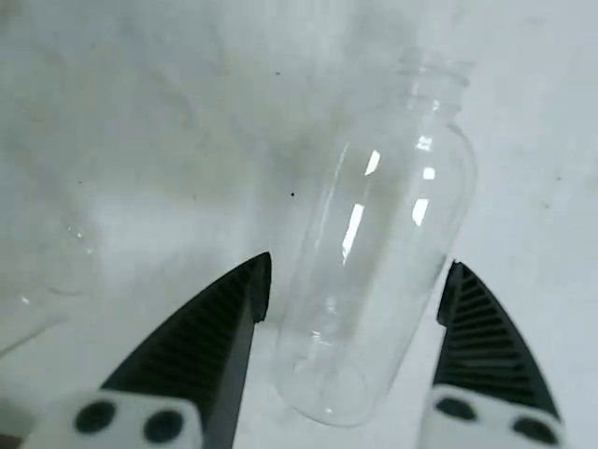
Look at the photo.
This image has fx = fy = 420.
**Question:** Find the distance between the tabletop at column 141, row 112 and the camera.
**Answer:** About 13.4 cm.

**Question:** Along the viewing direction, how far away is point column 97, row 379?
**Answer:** About 17.3 cm.

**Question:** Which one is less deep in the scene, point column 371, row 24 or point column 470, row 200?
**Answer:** Point column 371, row 24.

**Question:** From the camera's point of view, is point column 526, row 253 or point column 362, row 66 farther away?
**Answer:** Point column 526, row 253.

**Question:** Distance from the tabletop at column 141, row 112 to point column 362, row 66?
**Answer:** About 7.1 cm.

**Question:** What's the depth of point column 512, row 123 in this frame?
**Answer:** About 14.3 cm.

